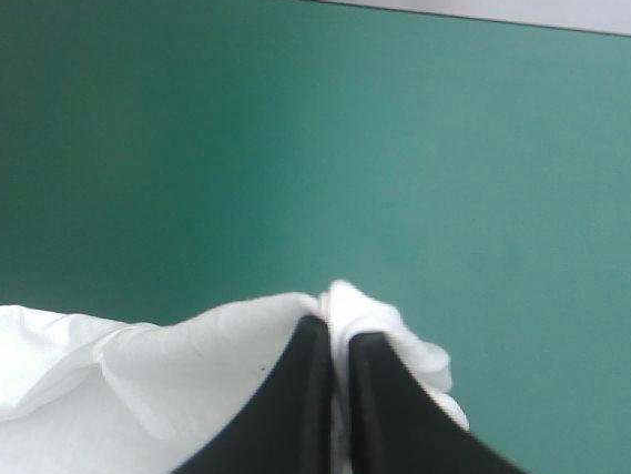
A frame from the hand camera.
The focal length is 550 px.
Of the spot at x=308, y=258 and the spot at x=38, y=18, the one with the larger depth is the spot at x=38, y=18.
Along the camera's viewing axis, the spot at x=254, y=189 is 36 centimeters out.
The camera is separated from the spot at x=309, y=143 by 37 centimeters.
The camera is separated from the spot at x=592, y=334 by 31 centimeters.
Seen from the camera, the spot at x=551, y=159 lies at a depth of 35 centimeters.
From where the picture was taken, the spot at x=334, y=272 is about 34 centimeters away.
